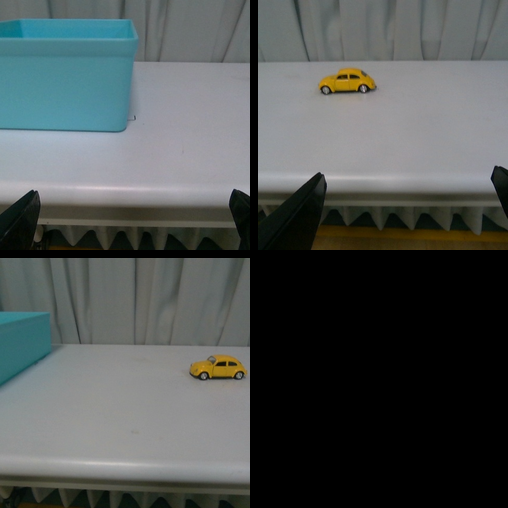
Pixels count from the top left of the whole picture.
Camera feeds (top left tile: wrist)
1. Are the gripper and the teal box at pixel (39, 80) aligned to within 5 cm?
no
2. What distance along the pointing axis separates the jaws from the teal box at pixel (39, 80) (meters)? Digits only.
0.191
